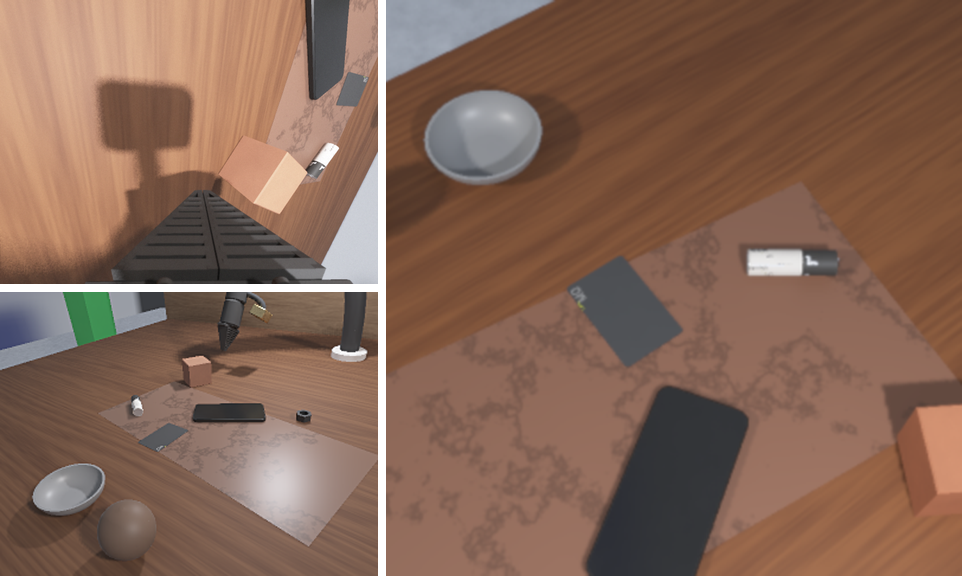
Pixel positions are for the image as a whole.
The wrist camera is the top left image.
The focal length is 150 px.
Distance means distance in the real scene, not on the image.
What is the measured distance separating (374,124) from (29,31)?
2.070 ft

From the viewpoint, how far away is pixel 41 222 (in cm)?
12.2

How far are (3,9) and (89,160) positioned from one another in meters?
0.10

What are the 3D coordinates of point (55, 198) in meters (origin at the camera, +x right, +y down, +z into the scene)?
(-0.108, 0.046, 0.121)

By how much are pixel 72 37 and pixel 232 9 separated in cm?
13.1

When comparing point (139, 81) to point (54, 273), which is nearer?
point (139, 81)

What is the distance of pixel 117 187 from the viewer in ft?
0.46

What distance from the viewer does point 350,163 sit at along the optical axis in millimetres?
391

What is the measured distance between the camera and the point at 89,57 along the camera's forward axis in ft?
0.34

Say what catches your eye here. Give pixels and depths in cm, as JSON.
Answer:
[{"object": "card", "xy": [352, 89], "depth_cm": 27.0}, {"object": "block", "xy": [262, 173], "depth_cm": 14.8}, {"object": "phone", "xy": [325, 44], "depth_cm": 18.9}, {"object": "battery", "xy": [321, 160], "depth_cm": 27.6}]

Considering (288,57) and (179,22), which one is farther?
(288,57)

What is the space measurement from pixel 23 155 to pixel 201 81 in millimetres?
149

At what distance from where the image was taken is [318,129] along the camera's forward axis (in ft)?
0.87

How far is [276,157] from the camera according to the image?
0.476ft

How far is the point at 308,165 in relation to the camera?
29.1cm

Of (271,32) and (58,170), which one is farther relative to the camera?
(271,32)

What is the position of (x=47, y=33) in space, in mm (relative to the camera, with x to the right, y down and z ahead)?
(-86, -65, 91)

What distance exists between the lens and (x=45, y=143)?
10.7 cm
